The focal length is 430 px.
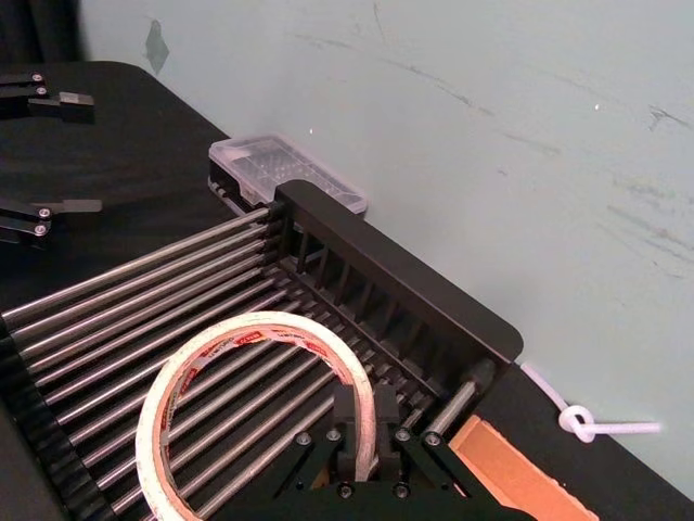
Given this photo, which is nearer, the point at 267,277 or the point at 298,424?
the point at 298,424

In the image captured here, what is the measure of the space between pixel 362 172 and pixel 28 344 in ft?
0.98

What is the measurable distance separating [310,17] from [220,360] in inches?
12.58

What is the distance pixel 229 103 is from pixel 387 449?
1.667 ft

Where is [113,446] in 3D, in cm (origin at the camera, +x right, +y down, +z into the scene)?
(-13.5, 10.3, 24.2)

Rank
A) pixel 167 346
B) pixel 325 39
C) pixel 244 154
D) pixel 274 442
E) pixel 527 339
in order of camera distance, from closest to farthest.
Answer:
pixel 274 442 → pixel 167 346 → pixel 527 339 → pixel 325 39 → pixel 244 154

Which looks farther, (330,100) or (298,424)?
(330,100)

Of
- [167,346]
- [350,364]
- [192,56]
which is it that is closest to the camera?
[350,364]

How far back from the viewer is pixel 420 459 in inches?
5.62

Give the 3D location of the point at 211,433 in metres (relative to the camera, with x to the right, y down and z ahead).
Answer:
(-0.084, 0.102, 0.260)

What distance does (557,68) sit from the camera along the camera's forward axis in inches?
10.52

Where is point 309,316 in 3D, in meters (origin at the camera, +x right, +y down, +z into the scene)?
(-0.033, 0.040, 0.347)

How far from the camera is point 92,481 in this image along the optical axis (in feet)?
0.75

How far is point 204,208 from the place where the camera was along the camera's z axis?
437 millimetres

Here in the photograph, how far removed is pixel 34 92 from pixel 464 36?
0.926 feet

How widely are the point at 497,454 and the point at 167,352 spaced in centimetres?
23.4

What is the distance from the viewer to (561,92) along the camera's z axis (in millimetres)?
271

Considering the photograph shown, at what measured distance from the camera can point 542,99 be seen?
0.28 m

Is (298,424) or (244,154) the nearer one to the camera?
(298,424)

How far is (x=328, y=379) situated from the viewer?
30.8 cm

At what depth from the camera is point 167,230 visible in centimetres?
40.2

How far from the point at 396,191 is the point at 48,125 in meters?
0.42

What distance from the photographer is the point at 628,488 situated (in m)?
0.30
